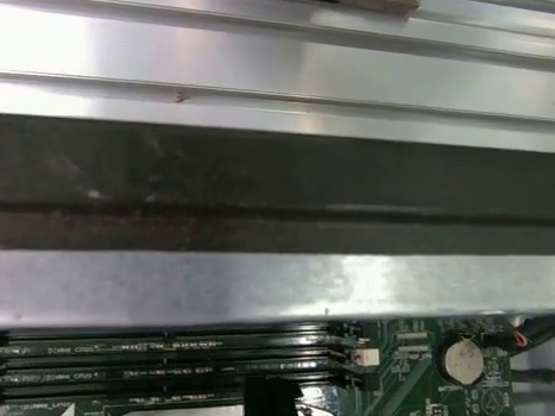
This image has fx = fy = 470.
**Question:** What is the depth value of the spot at 282,31?
**Answer:** I'd estimate 250 millimetres.

**Question:** what depth is the spot at 470,361 at
**Answer:** It's roughly 217 millimetres from the lens.

**Question:** Is the spot at 166,377 further away from the camera than the spot at 146,21? (Y/N)
**Answer:** N.

